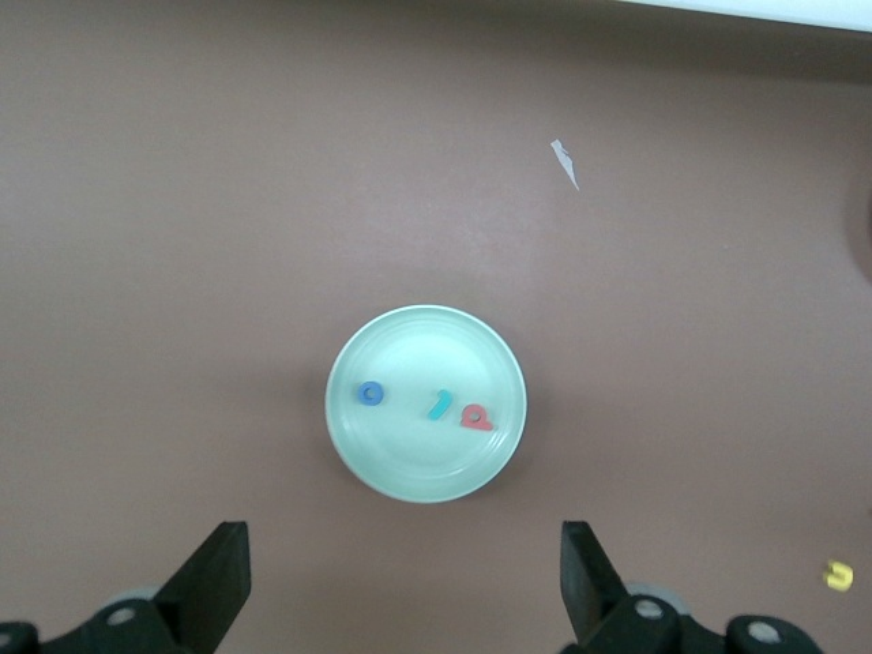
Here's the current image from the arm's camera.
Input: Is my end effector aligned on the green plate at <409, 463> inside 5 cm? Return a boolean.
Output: False
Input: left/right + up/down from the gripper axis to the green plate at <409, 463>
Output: 0.9 in to the left, then 4.1 in down.
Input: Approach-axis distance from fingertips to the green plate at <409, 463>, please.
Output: 14.6 in.
